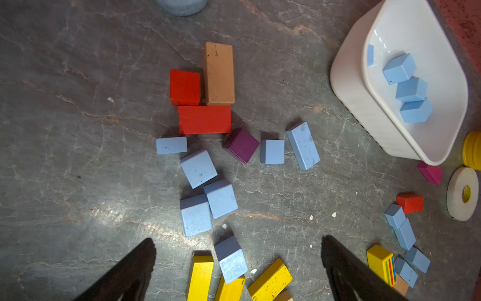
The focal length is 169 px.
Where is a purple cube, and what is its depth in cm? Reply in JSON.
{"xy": [242, 144], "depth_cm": 19.4}
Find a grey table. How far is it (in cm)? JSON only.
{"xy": [78, 157], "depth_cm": 16.9}
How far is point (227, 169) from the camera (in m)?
0.221
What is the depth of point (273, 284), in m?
0.234
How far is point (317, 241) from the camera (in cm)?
27.6
